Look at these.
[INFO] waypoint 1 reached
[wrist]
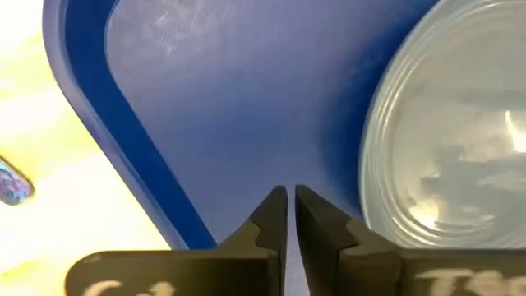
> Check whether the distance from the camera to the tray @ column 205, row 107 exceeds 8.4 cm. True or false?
True.
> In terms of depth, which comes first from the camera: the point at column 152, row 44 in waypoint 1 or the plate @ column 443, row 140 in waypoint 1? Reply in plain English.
The point at column 152, row 44 in waypoint 1 is closer to the camera.
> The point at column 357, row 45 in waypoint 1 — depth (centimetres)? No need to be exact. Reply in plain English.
I'd estimate 19 cm.
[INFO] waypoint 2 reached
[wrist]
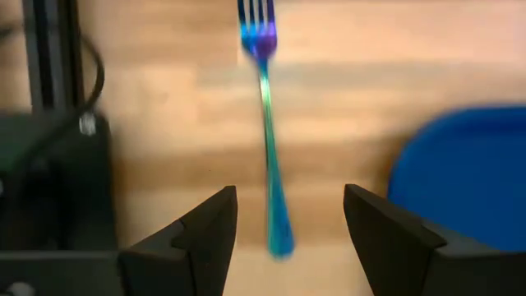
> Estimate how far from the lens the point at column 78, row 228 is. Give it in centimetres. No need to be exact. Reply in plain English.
About 16 cm from the camera.
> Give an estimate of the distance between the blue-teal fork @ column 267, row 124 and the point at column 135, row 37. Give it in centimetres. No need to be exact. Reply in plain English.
11 cm
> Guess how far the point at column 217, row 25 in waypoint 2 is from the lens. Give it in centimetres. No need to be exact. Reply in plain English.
The camera is 19 cm from the point at column 217, row 25 in waypoint 2.
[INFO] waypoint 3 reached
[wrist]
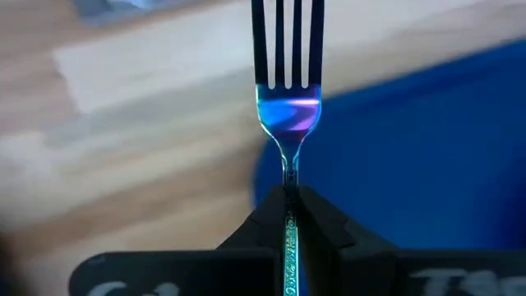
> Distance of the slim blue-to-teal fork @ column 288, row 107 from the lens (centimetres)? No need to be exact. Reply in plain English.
Looks like 10 cm.
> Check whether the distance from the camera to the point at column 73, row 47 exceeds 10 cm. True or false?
True.
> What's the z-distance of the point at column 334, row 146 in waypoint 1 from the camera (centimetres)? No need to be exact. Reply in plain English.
I'd say 21 cm.
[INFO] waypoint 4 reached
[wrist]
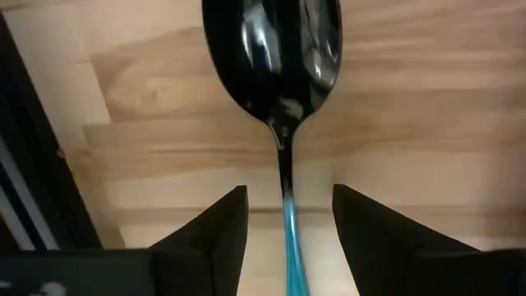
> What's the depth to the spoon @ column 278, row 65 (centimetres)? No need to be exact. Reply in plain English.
Depth: 9 cm.
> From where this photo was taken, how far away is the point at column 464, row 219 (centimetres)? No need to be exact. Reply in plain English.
11 cm from the camera.
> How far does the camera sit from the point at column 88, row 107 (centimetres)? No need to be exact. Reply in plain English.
The depth is 12 cm.
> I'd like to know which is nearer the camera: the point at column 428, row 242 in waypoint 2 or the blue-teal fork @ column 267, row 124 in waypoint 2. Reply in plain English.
Should be the point at column 428, row 242 in waypoint 2.
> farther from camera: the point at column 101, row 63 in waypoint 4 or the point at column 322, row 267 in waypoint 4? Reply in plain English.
The more distant is the point at column 322, row 267 in waypoint 4.
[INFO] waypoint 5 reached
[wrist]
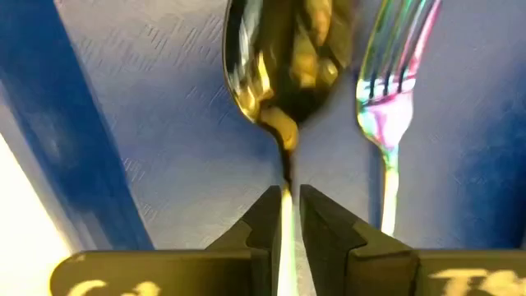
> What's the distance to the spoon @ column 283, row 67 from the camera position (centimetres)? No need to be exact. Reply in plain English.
Somewhere near 10 cm.
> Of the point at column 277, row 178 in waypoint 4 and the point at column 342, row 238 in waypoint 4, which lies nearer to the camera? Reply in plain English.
The point at column 342, row 238 in waypoint 4 is nearer.
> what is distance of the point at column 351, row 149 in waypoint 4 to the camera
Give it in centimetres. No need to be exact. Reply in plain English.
Maybe 11 cm.
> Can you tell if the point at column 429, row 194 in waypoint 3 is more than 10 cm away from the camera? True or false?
True.
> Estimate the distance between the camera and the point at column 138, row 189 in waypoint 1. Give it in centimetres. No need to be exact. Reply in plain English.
It's roughly 17 cm from the lens.
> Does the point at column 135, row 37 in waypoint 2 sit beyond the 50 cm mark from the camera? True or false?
False.
